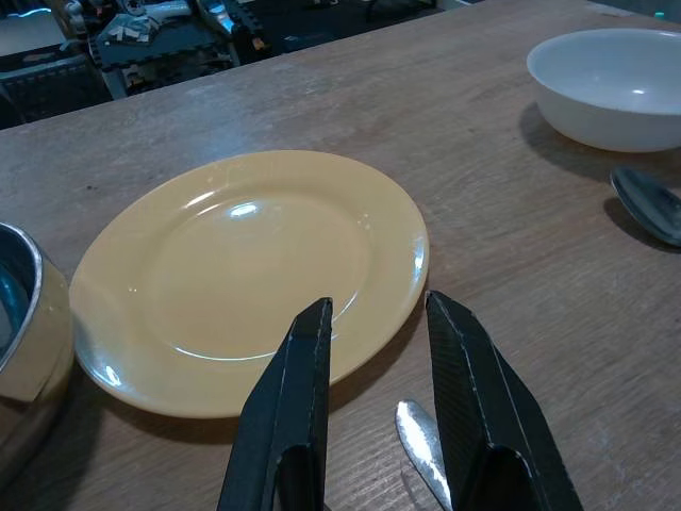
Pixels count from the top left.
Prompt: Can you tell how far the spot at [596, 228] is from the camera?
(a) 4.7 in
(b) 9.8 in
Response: b

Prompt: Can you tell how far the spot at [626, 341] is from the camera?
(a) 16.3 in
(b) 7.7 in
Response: b

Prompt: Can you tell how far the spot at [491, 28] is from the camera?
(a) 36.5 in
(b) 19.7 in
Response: b

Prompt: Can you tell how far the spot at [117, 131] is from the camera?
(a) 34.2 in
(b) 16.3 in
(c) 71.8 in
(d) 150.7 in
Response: b

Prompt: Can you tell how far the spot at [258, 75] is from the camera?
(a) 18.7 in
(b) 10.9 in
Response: a

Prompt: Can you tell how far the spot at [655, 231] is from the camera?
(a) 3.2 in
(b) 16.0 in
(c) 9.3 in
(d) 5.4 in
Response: c

